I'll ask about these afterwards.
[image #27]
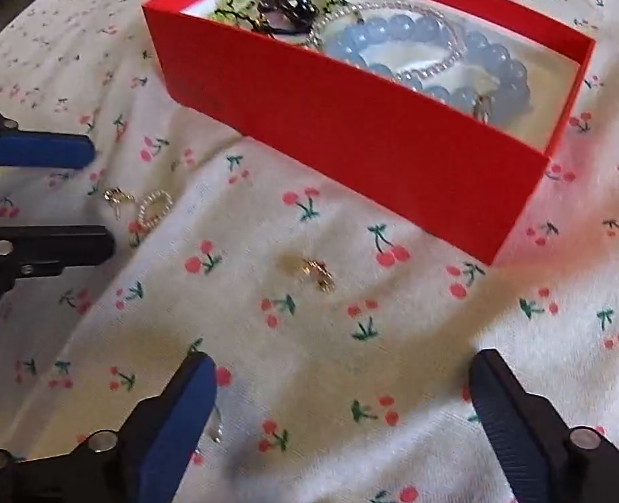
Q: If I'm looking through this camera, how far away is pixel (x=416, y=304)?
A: 13.0cm.
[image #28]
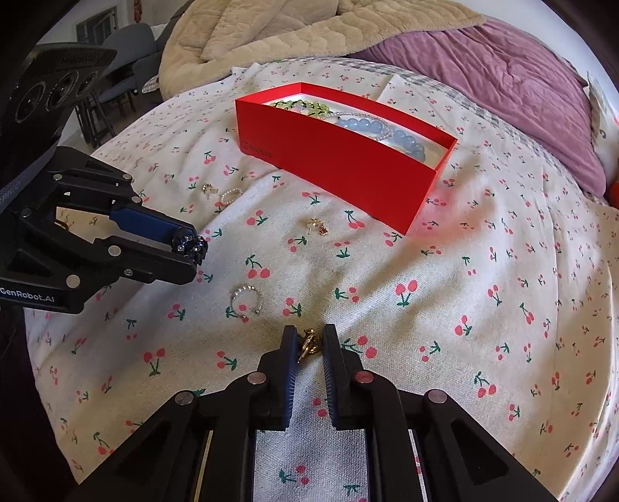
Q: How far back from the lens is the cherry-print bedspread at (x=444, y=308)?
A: 12.2cm.
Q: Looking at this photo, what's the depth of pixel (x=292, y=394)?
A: 7.8cm.
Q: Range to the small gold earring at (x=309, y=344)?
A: 11.4cm.
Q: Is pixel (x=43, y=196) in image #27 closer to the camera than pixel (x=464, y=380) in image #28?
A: No.
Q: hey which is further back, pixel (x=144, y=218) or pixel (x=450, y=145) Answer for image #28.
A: Pixel (x=450, y=145).
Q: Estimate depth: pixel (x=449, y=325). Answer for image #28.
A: 11.8cm.
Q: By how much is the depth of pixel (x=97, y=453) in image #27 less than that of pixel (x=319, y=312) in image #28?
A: 5.5cm.
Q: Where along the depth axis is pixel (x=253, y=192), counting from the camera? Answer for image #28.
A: 16.9cm.
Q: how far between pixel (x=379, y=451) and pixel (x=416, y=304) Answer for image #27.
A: 4.8cm.
